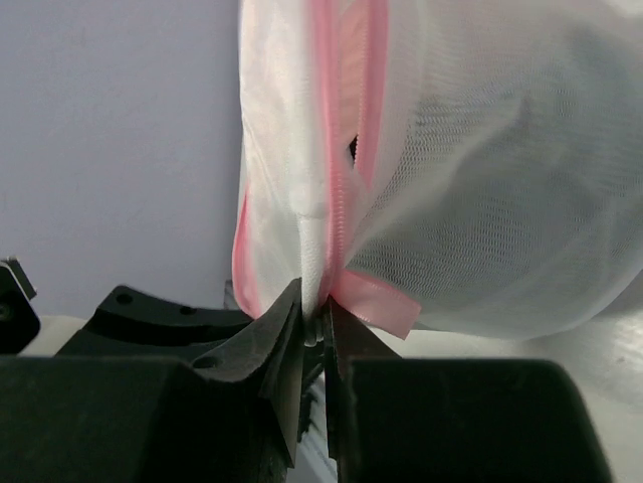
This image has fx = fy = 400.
Q1. how far is it the spot at (x=438, y=305) to the spot at (x=138, y=275)
Give it in meters. Leave out the unit.
A1. 0.677

Q2. I'd like the distance from the camera to the spot at (x=174, y=34). Give it in meters. Leave out the unit.
A2. 0.670

Q3. Can you estimate how far the spot at (x=408, y=159) is from the spot at (x=174, y=34), in meters? Leave out the unit.
A3. 0.680

